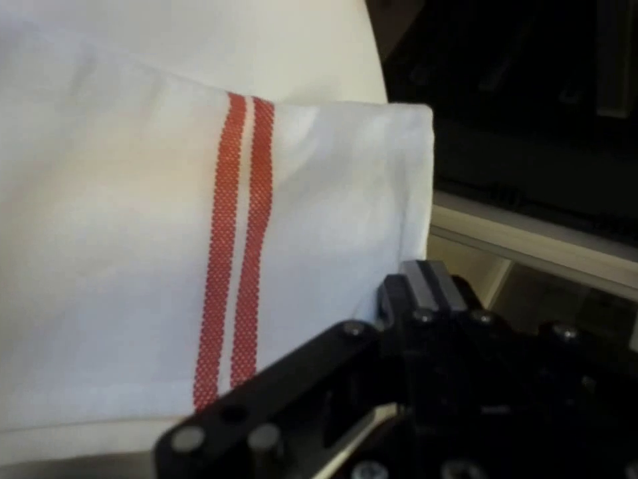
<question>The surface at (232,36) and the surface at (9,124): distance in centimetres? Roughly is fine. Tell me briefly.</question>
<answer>A string stretched from the surface at (232,36) to the surface at (9,124) would measure 9 cm.</answer>
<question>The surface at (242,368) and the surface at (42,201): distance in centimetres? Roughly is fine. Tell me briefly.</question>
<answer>A string stretched from the surface at (242,368) to the surface at (42,201) would measure 9 cm.</answer>
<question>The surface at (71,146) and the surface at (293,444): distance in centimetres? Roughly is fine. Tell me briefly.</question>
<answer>A string stretched from the surface at (71,146) to the surface at (293,444) would measure 12 cm.</answer>
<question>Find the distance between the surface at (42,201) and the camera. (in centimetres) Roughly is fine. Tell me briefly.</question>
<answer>The depth of the surface at (42,201) is 15 cm.</answer>
